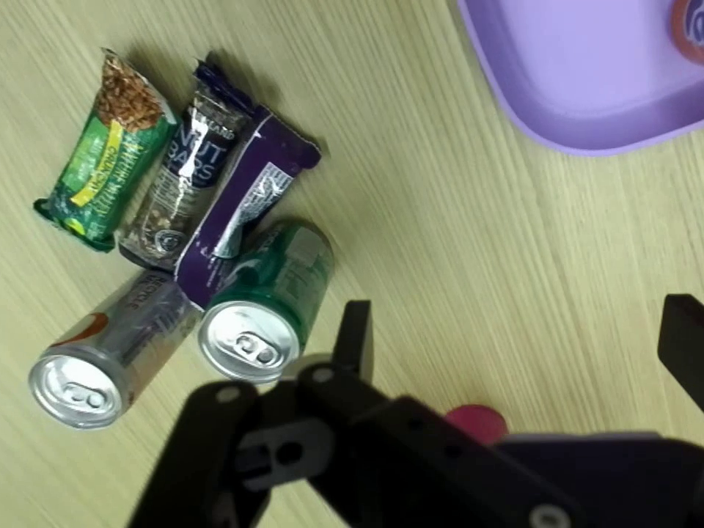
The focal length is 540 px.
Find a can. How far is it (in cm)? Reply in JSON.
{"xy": [97, 367], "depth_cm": 28.6}
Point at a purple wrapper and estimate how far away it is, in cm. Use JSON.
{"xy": [276, 152], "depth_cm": 32.3}
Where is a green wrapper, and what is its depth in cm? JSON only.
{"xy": [129, 129], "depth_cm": 31.3}
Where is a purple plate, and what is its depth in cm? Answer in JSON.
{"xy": [602, 92], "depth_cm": 31.0}
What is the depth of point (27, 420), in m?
0.462
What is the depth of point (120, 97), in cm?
30.5
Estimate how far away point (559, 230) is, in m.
0.350
